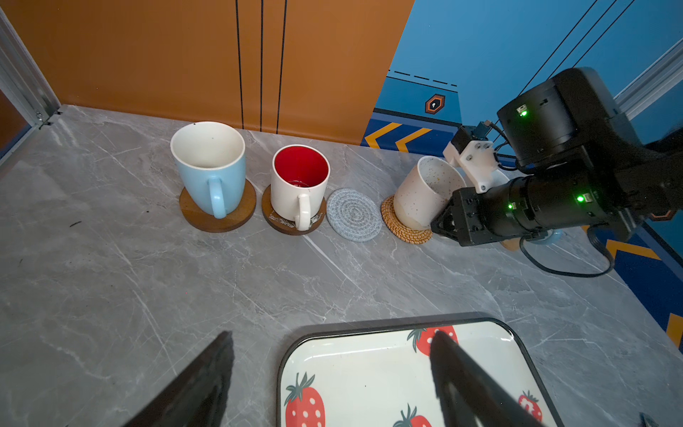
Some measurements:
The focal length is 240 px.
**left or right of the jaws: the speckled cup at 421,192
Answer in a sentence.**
Relative to the end effector, the speckled cup at 421,192 falls on the right.

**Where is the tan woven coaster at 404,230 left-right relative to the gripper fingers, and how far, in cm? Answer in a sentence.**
The left/right gap between the gripper fingers and the tan woven coaster at 404,230 measures 13.6 cm to the right.

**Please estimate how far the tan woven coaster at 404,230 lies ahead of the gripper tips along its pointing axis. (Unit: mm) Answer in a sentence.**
Looking down the gripper's axis, the fingertips are behind the tan woven coaster at 404,230 by 312 mm.

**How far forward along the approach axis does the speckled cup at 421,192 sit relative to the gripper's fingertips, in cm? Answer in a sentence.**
The forward offset of the speckled cup at 421,192 from the gripper's fingertips along the gripper's pointing direction is 27.7 cm.

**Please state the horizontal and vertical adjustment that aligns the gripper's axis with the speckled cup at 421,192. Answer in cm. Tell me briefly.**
It's 14.0 cm to the right and 5.6 cm down.

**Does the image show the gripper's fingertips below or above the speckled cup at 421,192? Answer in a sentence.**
The gripper's fingertips appear below the speckled cup at 421,192 in the image.

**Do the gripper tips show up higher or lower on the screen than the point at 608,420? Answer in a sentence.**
In the picture, the gripper tips appear higher than the point at 608,420.

